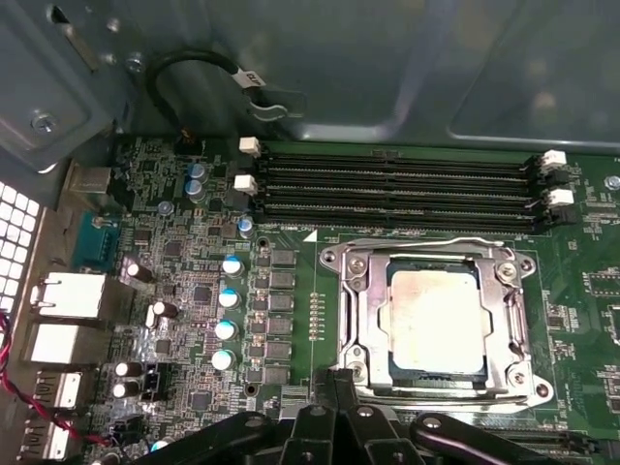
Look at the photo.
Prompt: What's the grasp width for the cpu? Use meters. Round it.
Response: 0.05

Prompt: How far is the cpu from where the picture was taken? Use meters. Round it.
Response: 0.17

